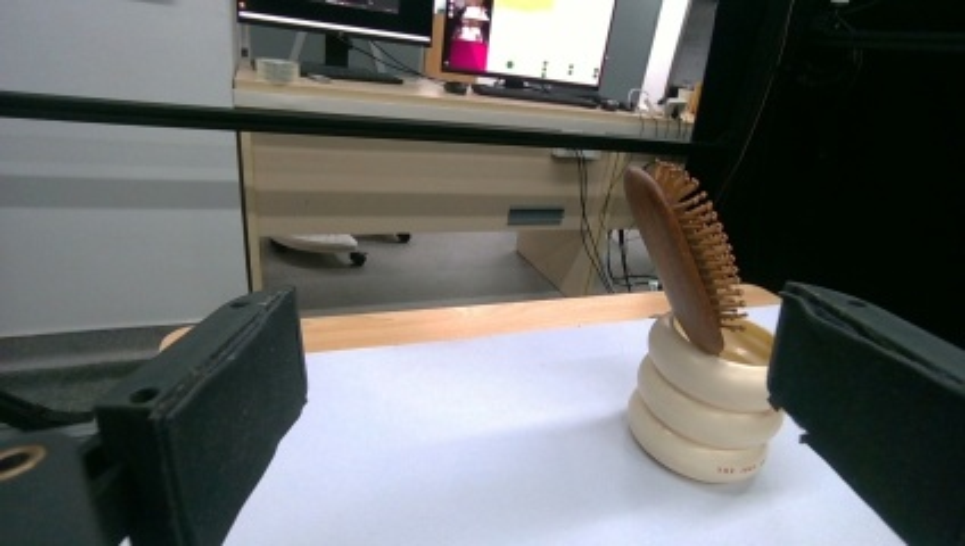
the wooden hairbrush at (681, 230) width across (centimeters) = 4
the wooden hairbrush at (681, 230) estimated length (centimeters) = 11
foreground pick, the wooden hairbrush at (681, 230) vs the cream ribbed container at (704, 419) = wooden hairbrush
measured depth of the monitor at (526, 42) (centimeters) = 174
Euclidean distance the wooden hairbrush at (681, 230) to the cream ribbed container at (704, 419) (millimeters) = 136
